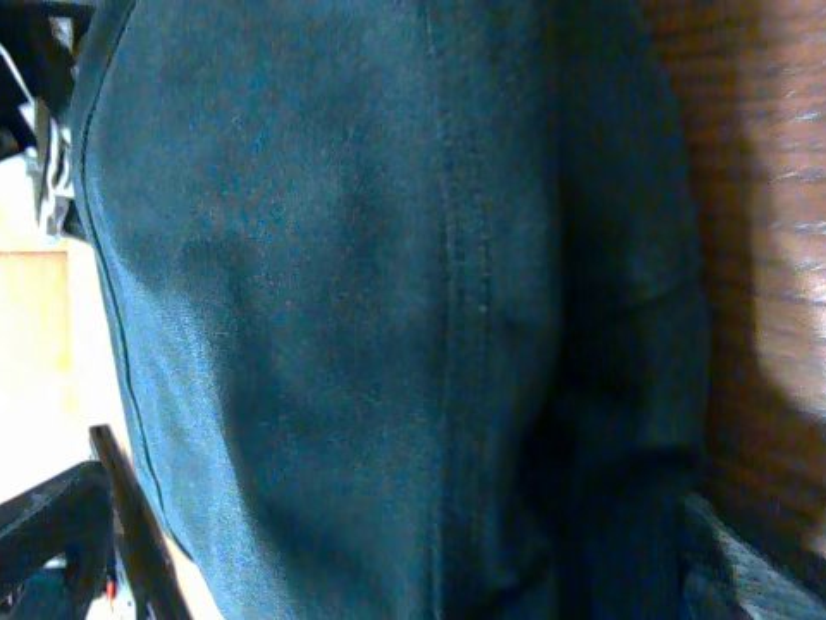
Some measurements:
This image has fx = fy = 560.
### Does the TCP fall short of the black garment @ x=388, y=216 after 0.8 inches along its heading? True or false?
False

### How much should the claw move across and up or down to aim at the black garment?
Right: 0.1 inches, up: 1.9 inches

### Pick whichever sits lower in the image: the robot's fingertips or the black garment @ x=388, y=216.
The robot's fingertips

